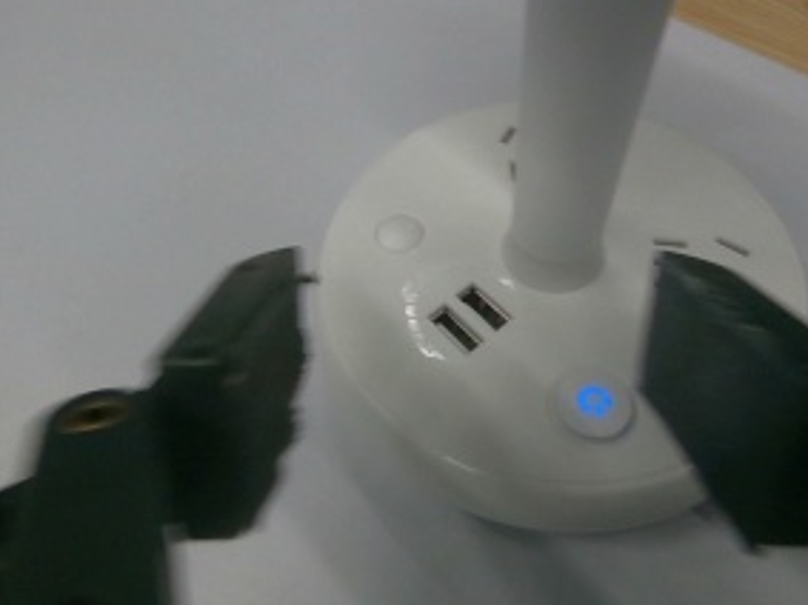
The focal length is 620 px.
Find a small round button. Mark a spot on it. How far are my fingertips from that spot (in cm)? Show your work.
Where the fingertips would meet: pixel (461, 309), depth ~ 11.2 cm
Small round button: pixel (592, 398), depth ~ 12.6 cm
Forward = object depth - fingertip depth = 12.6 - 11.2 = 1.4 cm
Right of the fingertips ~ 2.8 cm
Down from the fingertips ~ 1.9 cm
Straight-line distance = sqrt(forward**2 + right**2 + down**2) = sqrt(1.4**2 + 2.8**2 + 1.9**2) = 3.7 cm
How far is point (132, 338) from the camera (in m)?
0.18
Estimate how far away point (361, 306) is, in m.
0.14
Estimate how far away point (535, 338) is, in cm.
13.6
